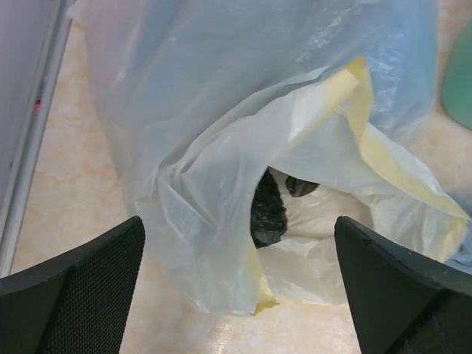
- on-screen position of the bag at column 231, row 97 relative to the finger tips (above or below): above
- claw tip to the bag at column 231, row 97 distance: 6.5 in
